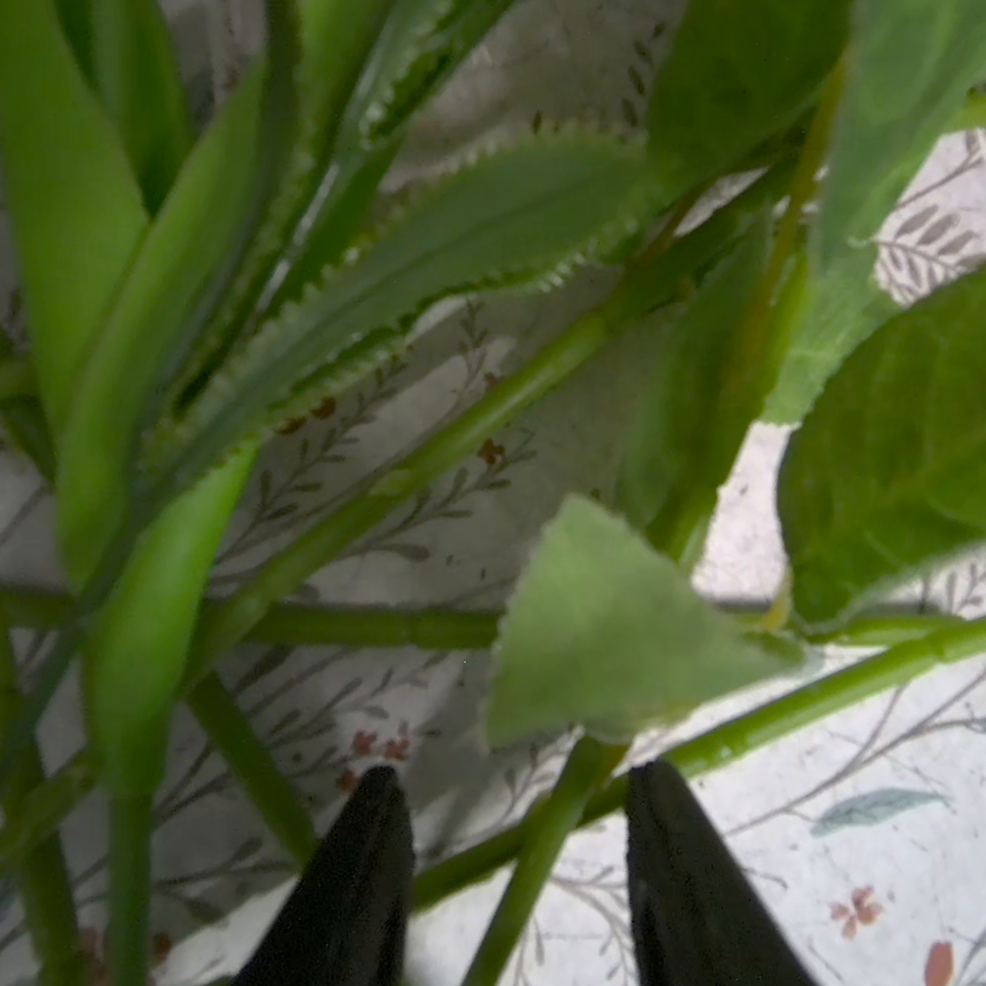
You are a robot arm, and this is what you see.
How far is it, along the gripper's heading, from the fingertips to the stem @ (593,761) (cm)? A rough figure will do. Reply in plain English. The axial distance from the jaws to the stem @ (593,761) is 1 cm.
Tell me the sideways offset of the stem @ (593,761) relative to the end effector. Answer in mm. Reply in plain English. The left-right offset of the stem @ (593,761) with respect to the end effector is 13 mm right.
